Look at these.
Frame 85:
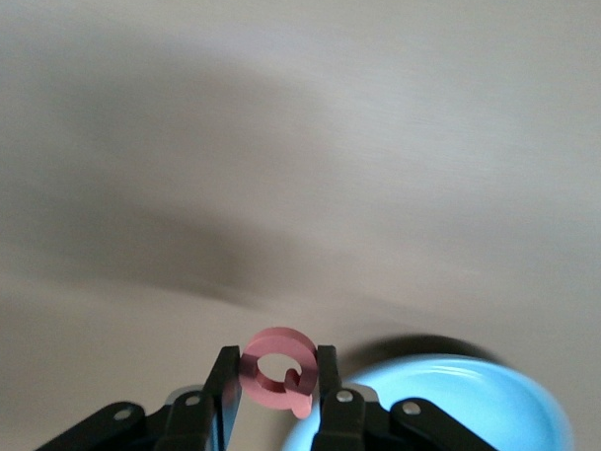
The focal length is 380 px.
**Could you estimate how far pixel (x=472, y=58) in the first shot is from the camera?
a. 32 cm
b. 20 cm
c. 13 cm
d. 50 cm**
b

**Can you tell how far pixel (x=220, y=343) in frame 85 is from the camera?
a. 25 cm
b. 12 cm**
a

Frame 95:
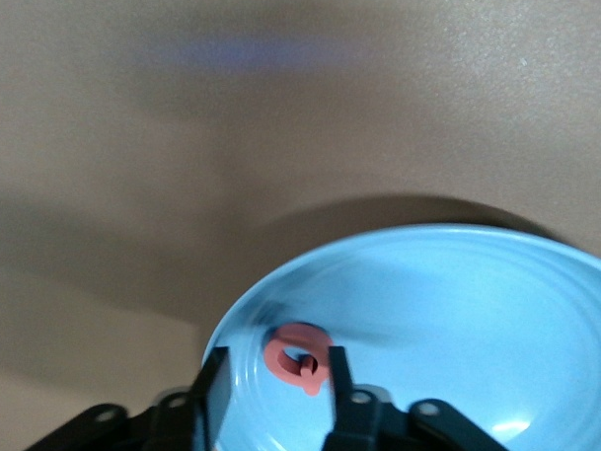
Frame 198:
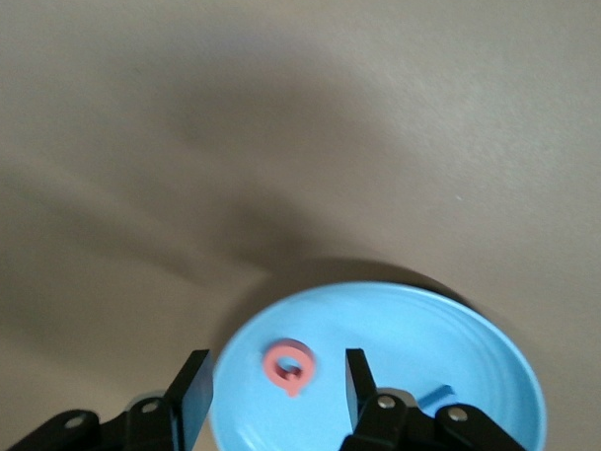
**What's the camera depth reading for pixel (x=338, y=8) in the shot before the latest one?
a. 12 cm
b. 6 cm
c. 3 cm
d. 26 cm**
a

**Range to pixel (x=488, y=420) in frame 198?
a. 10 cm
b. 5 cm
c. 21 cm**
a

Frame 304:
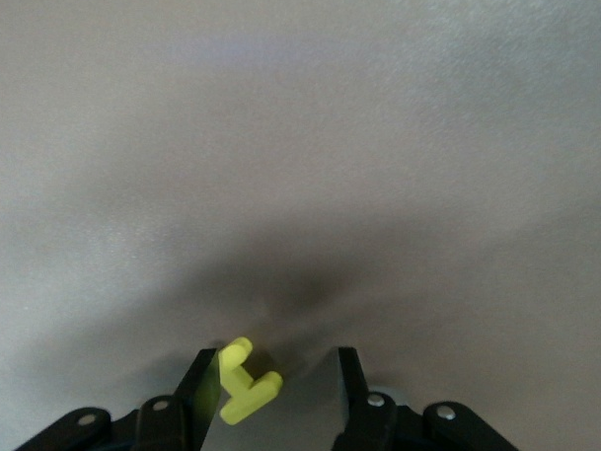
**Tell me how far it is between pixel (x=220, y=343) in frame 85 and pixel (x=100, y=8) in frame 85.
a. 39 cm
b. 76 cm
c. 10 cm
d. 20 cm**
d

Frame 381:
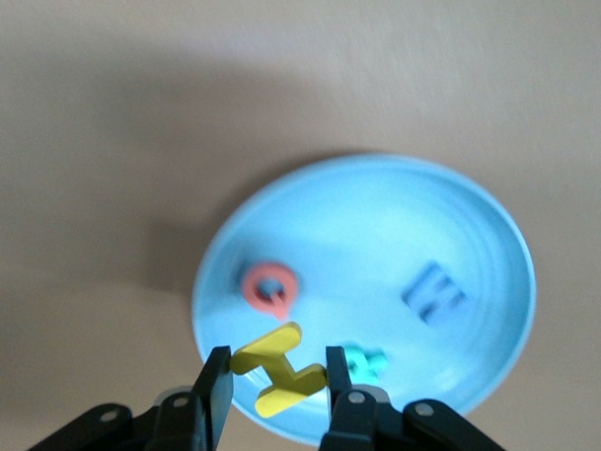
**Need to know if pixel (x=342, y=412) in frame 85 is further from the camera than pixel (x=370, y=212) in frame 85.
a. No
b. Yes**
a

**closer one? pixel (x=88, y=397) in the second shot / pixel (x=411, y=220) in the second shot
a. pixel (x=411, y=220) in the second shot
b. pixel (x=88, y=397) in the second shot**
a

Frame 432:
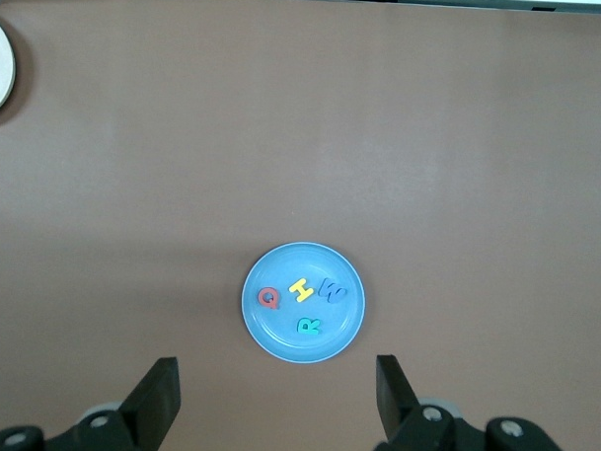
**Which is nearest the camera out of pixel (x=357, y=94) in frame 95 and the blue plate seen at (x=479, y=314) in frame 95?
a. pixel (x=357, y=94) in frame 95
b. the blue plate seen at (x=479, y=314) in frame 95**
a

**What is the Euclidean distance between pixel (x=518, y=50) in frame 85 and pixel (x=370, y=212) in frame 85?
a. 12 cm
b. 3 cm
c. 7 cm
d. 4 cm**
a

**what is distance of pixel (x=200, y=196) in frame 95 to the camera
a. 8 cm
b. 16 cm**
b

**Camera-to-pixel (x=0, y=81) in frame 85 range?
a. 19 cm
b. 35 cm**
a

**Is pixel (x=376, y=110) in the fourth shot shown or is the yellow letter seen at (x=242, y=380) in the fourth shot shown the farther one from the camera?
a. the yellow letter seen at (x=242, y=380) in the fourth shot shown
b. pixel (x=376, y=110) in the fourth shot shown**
a

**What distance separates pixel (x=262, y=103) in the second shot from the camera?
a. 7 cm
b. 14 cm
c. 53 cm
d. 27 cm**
b

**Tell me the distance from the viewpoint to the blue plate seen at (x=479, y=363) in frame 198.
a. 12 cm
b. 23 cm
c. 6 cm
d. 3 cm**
b

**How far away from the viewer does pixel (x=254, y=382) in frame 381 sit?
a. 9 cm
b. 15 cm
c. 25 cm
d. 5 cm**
c

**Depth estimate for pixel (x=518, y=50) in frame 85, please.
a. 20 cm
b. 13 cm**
a

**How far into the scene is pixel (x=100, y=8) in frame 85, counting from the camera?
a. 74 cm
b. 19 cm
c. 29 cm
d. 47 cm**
b

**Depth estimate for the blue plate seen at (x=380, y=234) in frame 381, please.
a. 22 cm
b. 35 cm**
a

